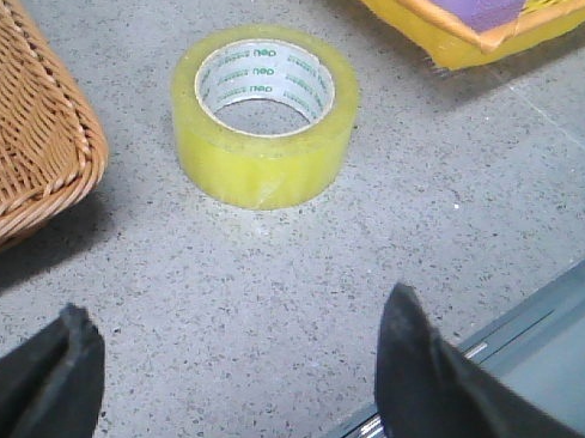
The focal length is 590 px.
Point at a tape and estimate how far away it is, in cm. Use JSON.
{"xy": [249, 62], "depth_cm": 38.0}
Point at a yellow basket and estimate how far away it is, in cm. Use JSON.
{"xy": [550, 8], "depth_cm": 34.9}
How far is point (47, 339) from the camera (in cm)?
9.5
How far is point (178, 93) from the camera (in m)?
0.338
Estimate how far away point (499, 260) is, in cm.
34.0
